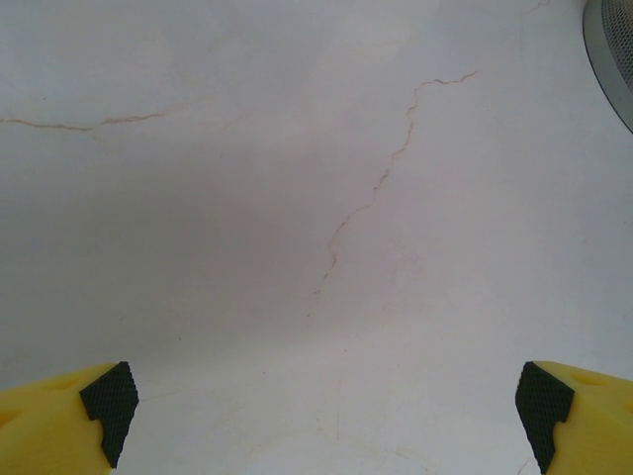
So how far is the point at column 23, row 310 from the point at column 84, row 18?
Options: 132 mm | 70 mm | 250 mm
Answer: 132 mm
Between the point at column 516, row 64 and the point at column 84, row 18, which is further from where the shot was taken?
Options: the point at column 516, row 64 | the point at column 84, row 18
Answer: the point at column 516, row 64
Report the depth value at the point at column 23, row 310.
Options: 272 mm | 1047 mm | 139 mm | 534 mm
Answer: 139 mm
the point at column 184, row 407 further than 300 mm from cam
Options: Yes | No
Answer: No
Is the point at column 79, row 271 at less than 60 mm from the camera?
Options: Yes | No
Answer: No
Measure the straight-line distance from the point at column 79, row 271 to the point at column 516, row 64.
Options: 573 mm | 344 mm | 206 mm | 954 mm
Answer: 344 mm
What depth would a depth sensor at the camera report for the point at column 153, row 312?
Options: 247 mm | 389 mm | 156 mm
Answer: 156 mm
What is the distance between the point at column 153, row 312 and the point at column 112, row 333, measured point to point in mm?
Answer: 17 mm.
